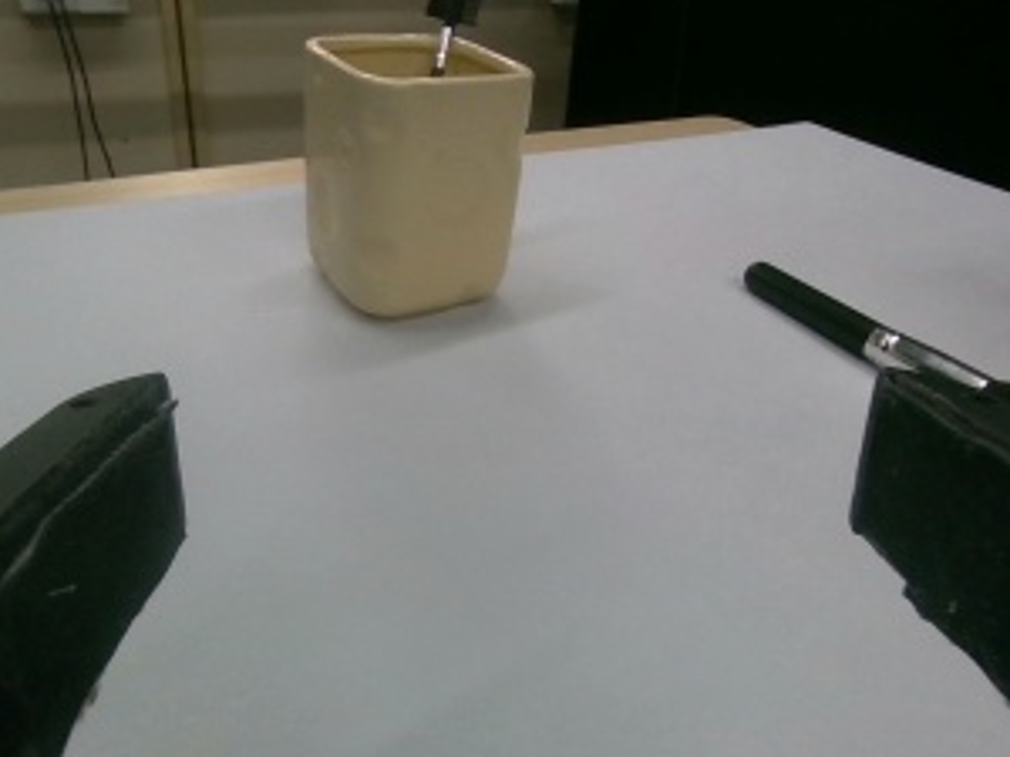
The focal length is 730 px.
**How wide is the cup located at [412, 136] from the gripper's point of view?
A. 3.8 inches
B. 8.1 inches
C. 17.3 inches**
A

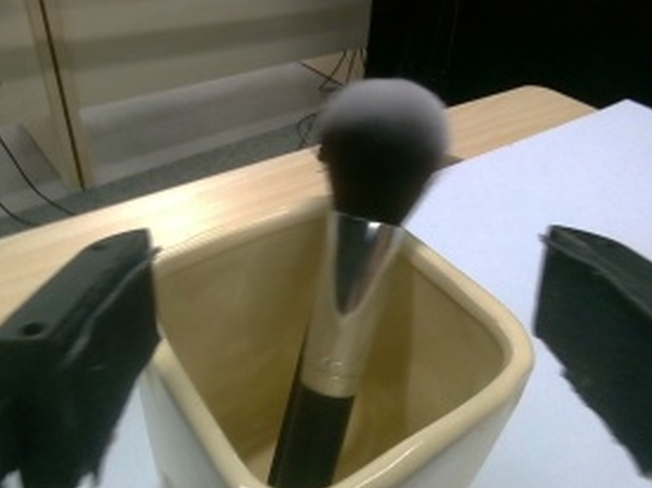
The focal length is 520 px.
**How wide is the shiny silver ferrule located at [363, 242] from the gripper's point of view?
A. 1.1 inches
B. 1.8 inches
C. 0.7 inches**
C

